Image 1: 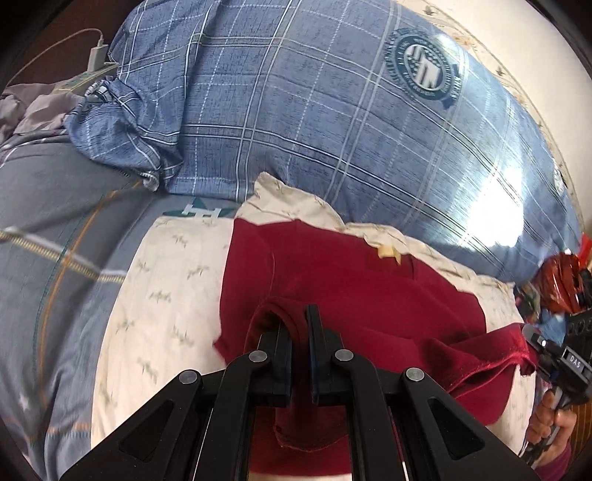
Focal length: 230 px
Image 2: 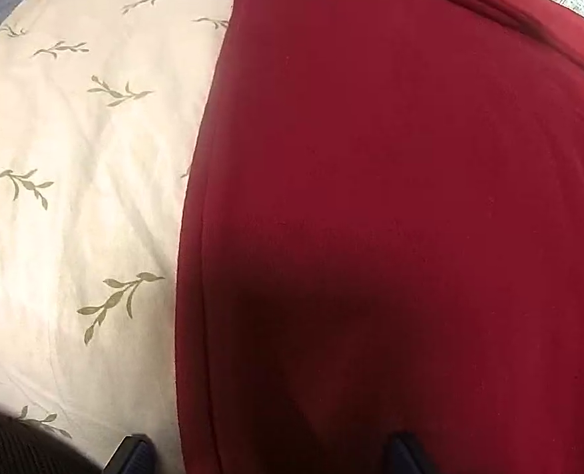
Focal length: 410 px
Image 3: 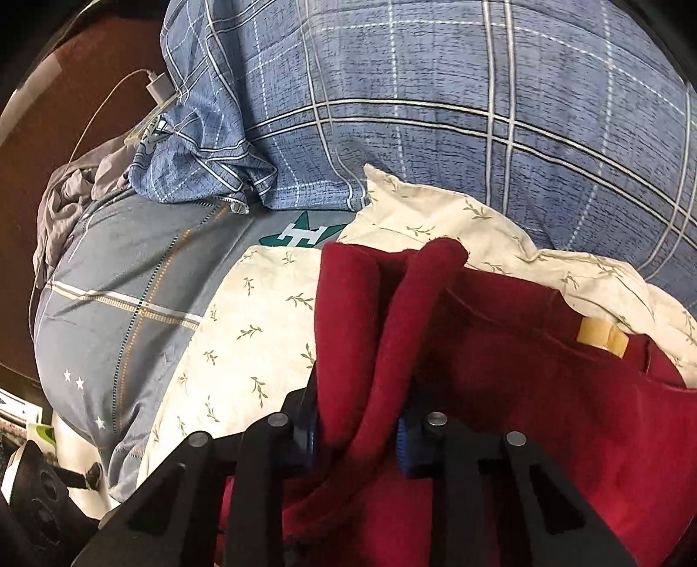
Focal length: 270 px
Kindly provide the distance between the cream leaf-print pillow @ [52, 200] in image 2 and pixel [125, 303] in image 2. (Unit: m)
0.048 m
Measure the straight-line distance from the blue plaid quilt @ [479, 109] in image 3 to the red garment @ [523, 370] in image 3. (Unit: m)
0.157 m
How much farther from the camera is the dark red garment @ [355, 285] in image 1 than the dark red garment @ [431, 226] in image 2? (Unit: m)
0.082 m
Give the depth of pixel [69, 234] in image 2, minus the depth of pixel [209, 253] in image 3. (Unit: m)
-0.160 m
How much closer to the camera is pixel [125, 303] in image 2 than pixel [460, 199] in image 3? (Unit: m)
0.065 m
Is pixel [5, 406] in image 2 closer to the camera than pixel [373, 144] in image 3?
yes
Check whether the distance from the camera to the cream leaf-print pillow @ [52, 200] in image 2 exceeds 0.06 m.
yes
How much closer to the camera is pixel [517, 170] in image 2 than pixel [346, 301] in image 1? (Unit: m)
0.049 m
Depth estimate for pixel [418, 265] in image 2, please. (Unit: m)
0.135 m
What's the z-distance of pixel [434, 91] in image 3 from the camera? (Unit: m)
0.133 m
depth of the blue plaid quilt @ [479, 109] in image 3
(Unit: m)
0.125 m
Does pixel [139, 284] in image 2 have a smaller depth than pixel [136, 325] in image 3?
yes
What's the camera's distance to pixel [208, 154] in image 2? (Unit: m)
0.135 m
